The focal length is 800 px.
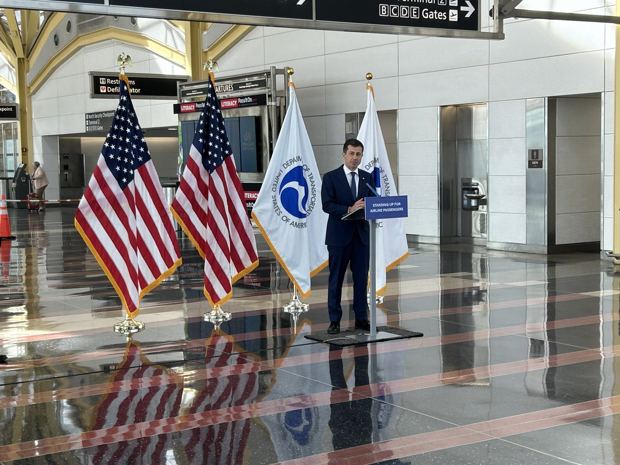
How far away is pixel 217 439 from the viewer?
5273 mm

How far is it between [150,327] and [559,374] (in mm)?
4618

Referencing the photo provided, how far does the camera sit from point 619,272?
1303 centimetres

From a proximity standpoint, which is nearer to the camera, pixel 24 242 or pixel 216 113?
pixel 216 113

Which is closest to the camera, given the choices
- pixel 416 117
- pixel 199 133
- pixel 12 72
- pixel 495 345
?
pixel 495 345

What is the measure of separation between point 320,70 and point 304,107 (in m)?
1.11

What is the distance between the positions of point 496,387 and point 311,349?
208cm

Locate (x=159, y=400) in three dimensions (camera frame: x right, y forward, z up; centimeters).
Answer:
(-116, 623, -130)

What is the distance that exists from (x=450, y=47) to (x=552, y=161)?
3579mm

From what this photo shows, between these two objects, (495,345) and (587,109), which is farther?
(587,109)

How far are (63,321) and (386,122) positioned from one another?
39.8 feet

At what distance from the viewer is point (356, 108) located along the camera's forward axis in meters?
19.7

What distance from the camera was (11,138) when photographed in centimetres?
4100

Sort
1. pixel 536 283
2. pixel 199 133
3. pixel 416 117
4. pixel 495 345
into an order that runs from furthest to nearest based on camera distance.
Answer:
1. pixel 416 117
2. pixel 536 283
3. pixel 199 133
4. pixel 495 345

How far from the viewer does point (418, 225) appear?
730 inches

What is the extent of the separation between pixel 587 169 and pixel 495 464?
12.6 metres

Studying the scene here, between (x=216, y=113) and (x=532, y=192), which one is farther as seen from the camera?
(x=532, y=192)

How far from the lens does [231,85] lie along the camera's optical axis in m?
20.8

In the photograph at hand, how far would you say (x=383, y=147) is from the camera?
35.2ft

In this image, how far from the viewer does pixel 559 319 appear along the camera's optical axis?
30.1 ft

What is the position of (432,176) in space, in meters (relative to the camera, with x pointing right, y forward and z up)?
(2.75, 18.02, 1.25)

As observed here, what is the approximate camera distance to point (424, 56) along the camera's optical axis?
1794 cm

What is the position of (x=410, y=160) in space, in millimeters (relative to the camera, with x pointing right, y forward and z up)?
(2323, 18578, 1654)
